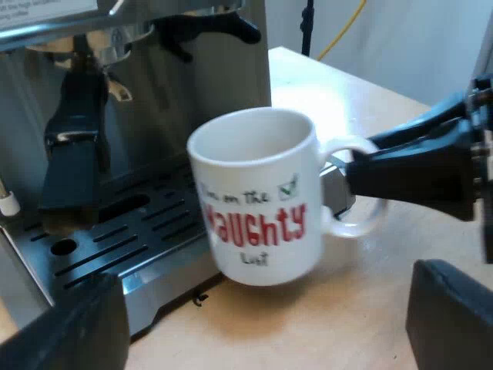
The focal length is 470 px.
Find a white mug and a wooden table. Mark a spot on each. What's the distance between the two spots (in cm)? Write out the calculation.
White mug: pixel (254, 193), depth ≈ 26.4 cm
Wooden table: pixel (354, 308), depth ≈ 38.8 cm
Offset across the image ≈ 12.6 cm
Depth offset = 38.8 - 26.4 = 12.4 cm
Total distance = √(offset across the image² + depth offset²) = √(12.6² + 12.4²) = 17.7 cm
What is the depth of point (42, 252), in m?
0.354
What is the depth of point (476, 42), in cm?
118.7
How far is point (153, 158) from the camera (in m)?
0.441
